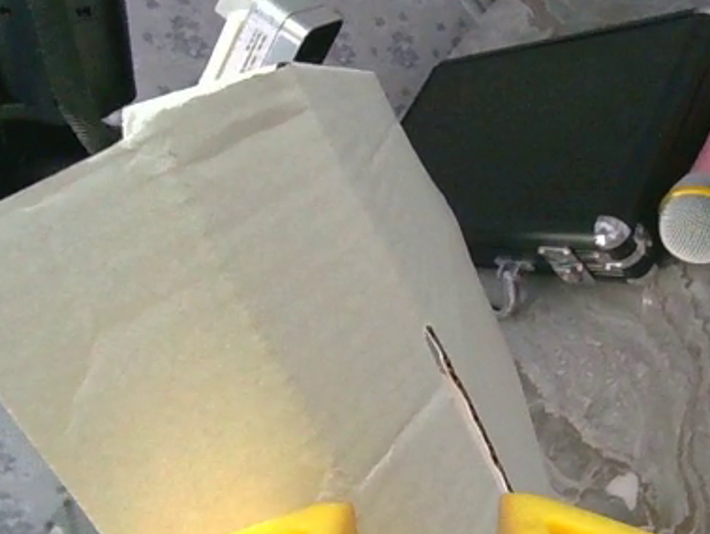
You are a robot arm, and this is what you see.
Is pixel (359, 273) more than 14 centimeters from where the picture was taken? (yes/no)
no
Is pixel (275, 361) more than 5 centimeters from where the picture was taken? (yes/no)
yes
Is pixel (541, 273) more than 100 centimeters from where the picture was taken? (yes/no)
no
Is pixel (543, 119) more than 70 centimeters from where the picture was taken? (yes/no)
no
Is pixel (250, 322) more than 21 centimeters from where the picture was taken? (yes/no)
no
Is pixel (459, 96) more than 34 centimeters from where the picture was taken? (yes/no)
yes
